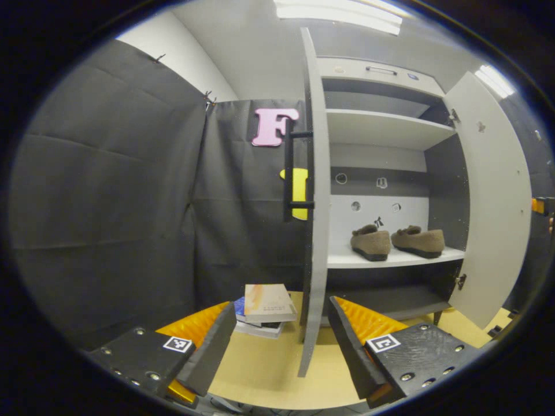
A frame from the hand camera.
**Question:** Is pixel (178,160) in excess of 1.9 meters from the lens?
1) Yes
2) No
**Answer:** 2

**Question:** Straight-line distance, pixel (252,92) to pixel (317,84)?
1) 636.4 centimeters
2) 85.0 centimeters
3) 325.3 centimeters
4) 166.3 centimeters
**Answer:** 3

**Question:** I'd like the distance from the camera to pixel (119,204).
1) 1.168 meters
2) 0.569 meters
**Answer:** 2

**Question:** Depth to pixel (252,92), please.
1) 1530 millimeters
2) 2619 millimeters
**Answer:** 2

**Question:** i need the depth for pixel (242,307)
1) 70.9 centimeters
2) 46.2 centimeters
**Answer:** 1

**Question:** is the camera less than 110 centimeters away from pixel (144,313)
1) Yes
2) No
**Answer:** 1

